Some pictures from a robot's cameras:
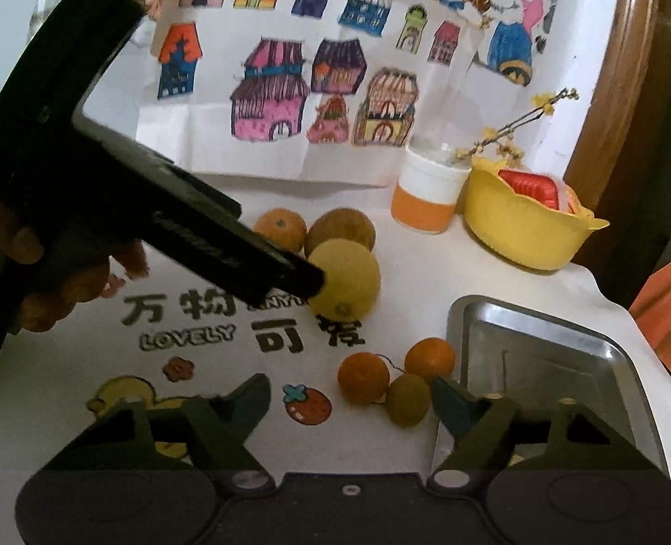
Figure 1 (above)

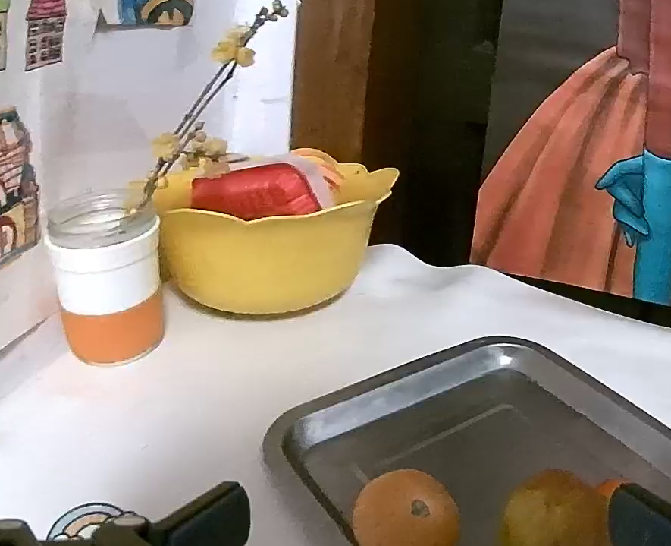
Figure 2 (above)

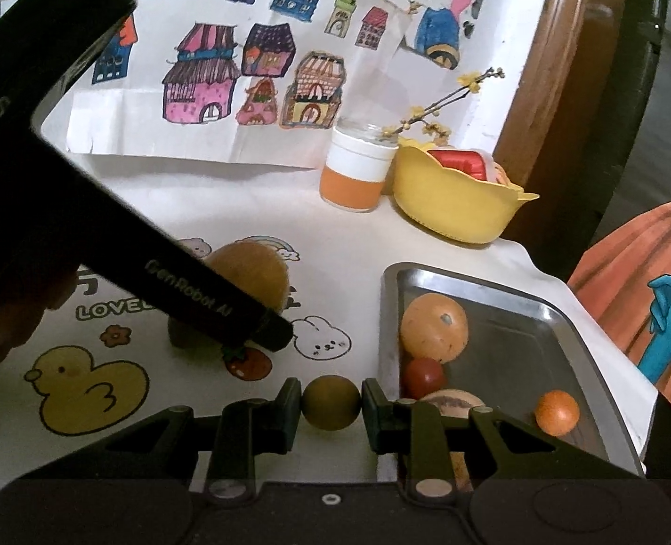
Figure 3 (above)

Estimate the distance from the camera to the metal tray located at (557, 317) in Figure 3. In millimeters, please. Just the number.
307
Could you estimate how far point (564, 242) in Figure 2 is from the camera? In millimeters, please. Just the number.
742
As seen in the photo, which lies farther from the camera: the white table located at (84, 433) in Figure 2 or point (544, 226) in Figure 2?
point (544, 226) in Figure 2
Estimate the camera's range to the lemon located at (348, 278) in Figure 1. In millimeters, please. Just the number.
223
